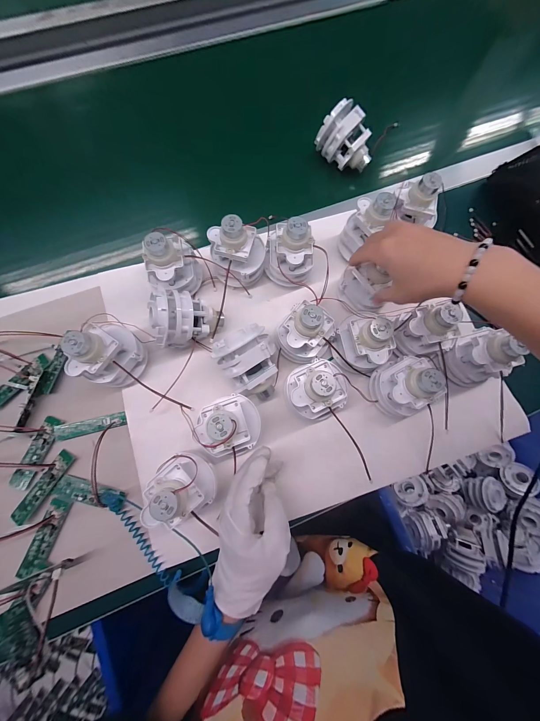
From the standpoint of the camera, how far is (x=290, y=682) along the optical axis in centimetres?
19.0

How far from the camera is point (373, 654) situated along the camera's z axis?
18.7cm

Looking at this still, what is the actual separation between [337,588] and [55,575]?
0.964 ft

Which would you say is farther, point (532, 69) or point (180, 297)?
point (532, 69)

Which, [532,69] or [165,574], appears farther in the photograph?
[532,69]

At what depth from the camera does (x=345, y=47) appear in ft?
2.49

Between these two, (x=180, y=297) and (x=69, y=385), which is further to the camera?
(x=69, y=385)

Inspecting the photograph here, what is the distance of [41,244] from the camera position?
4.146 feet

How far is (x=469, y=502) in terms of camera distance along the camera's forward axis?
598 millimetres

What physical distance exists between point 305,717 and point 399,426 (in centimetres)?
25.9

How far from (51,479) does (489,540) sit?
2.659 feet

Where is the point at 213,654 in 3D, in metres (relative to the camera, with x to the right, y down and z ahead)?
(-0.057, 0.292, 0.255)

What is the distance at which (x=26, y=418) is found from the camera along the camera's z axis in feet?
0.99

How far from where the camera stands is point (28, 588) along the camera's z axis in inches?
10.14

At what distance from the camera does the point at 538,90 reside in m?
1.41

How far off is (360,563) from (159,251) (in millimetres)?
409

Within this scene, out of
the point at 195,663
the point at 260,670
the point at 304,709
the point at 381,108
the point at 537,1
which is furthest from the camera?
the point at 381,108

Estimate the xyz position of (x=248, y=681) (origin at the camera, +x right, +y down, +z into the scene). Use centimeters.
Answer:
(-1.7, 24.6, 19.7)

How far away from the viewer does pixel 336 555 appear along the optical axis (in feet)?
1.01

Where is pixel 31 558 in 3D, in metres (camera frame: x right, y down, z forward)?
(-0.258, 0.214, 0.277)

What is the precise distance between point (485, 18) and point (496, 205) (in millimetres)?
715

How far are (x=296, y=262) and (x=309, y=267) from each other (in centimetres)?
3.0

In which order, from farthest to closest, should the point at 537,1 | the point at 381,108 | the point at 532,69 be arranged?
the point at 532,69 → the point at 381,108 → the point at 537,1
